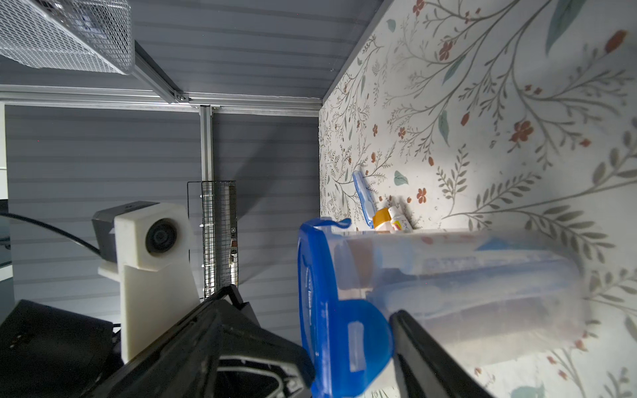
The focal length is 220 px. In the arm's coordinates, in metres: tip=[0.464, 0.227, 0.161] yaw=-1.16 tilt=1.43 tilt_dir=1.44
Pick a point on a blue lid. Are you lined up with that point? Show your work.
Blue lid: pixel (328, 315)
Spot straight below the gripper: (565, 303)
Gap right in the picture ≈ 0.013 m (measured in the arm's xy plane; from this camera angle, the point appears left of the landing spot)
Gap up in the picture ≈ 0.007 m (measured in the arm's xy plane; from this camera angle, the point appears below the landing spot)
Picture right, in the arm's axes = (cos(yaw), sin(yaw)) = (cos(-1.16), sin(-1.16)) = (0.399, -0.917)
Picture up, in the arm's axes = (-sin(yaw), cos(yaw)) = (0.917, 0.399)
Move = gap right * picture right + gap up * picture up = 0.013 * (0.399, -0.917) + 0.007 * (0.917, 0.399) = (0.012, -0.009) m
Goal = tip + move = (0.464, 0.227) + (0.012, -0.009) = (0.476, 0.218) m
Length of the move = sqrt(0.012^2 + (-0.009)^2) = 0.015 m
Lined up (within 0.02 m)? 0.015 < 0.02, so yes
